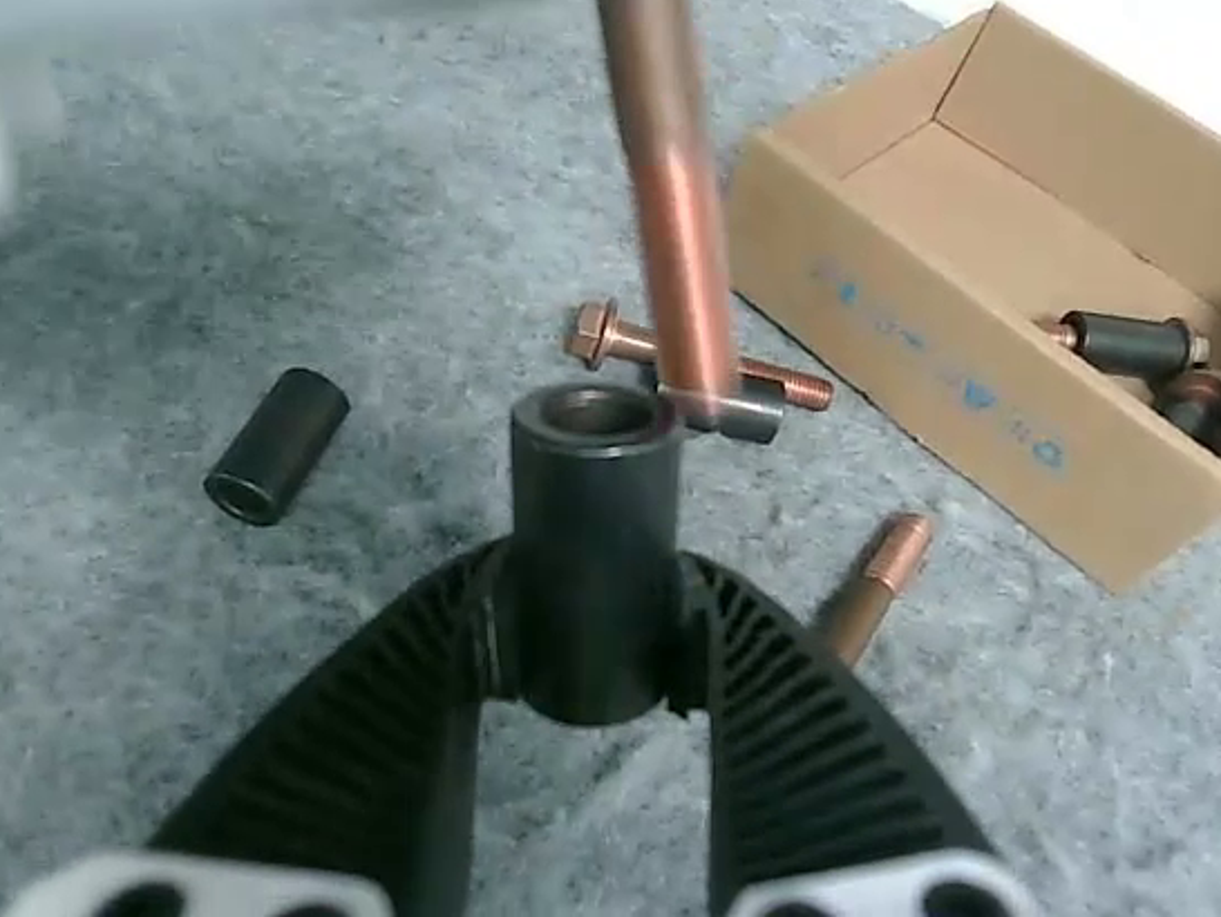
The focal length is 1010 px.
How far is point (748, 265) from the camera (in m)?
0.30
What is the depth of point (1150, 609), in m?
0.27
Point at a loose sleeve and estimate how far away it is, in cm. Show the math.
Pixel: (278, 446)
Opposite edges: (230, 516), (329, 380)
Size in pixels = √((329 − 230)² + (516 − 380)²) = 168 px
Actual size ≈ 3.8 cm
Depth = focal length × actual size ÷ size in pixels = 1010 × 3.8 ÷ 168 = 22.8 cm
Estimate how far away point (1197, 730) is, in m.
0.24
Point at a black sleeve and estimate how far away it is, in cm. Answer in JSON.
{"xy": [589, 544], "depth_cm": 10.8}
